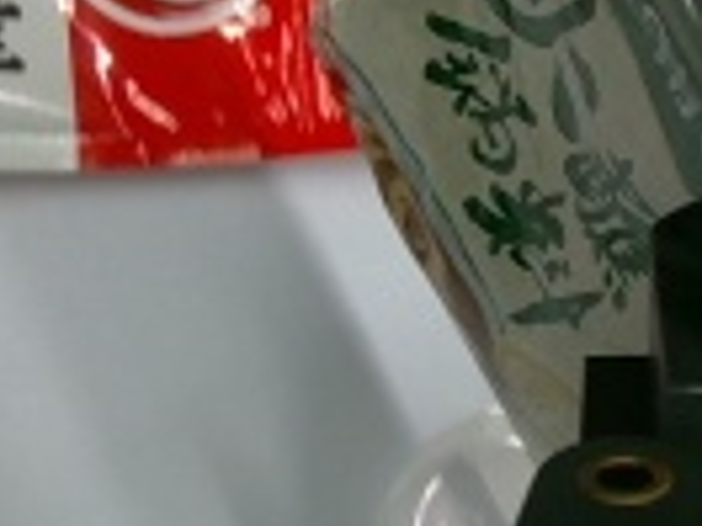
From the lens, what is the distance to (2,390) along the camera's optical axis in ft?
1.022

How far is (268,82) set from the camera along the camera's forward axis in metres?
0.320

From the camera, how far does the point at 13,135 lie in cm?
31.3

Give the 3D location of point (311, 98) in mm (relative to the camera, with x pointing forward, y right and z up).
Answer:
(319, -9, 44)

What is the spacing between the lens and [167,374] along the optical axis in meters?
0.316

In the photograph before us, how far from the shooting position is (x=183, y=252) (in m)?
0.320

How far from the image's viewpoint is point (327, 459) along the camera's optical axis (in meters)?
0.316

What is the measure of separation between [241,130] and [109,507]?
0.100 metres

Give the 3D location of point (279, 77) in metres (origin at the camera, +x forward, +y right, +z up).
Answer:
(0.320, -0.017, 0.050)

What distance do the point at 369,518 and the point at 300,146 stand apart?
0.100m

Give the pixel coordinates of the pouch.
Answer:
(545, 29)

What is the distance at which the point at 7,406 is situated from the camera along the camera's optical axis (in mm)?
311

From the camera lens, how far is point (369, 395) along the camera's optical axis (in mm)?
320
